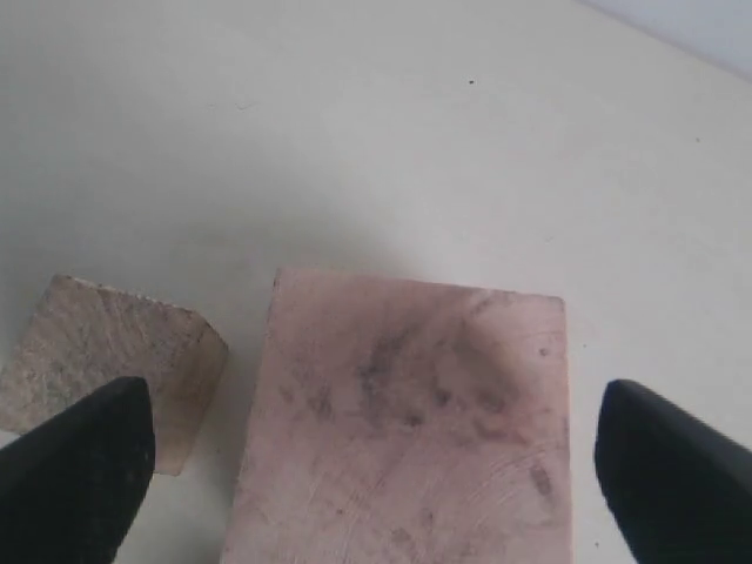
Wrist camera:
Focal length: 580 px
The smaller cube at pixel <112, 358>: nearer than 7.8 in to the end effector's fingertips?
yes
